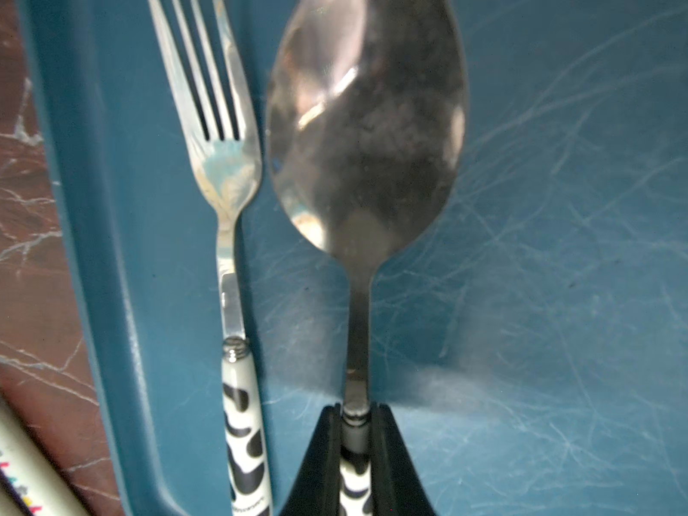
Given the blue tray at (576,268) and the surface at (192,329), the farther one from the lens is the surface at (192,329).
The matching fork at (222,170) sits 89 mm from the camera.
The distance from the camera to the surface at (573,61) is 69 mm.
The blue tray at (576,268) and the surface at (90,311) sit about 159 mm from each other.
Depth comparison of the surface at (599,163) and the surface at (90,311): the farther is the surface at (90,311).
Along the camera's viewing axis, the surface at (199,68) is 79 mm out.
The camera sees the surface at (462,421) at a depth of 101 mm.
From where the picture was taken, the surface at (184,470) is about 134 mm away.
